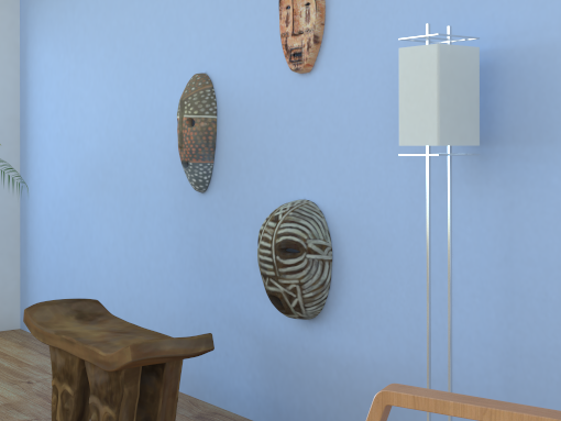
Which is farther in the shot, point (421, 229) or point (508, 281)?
point (421, 229)

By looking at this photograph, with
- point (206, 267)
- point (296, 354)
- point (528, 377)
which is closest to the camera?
point (528, 377)

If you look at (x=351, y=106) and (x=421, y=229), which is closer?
(x=421, y=229)

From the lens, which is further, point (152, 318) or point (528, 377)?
point (152, 318)

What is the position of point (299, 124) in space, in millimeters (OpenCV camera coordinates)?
(76, -336, 3814)

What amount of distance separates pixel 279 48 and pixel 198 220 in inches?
38.4

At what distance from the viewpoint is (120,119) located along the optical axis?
5.11 m

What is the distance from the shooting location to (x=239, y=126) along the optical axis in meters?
4.18

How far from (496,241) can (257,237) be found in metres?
1.34

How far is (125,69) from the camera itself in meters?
5.04

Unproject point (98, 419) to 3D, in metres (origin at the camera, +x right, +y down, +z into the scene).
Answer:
(-0.65, 0.75, 3.65)

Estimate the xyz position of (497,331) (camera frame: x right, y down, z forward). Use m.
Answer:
(0.67, 0.37, 3.00)

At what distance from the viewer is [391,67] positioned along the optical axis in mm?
3354

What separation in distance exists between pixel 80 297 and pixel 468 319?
9.88 feet

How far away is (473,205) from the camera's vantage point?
3058 millimetres

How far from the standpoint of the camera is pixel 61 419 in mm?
3885

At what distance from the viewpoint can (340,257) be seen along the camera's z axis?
3.64 m

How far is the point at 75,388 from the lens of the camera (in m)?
3.81

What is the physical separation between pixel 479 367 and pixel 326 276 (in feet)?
2.60

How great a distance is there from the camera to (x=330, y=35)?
363cm

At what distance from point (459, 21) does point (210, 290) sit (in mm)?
1879

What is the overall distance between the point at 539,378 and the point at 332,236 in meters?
1.06

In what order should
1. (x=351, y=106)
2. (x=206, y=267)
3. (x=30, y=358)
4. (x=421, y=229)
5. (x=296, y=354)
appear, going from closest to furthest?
(x=421, y=229) < (x=351, y=106) < (x=296, y=354) < (x=206, y=267) < (x=30, y=358)
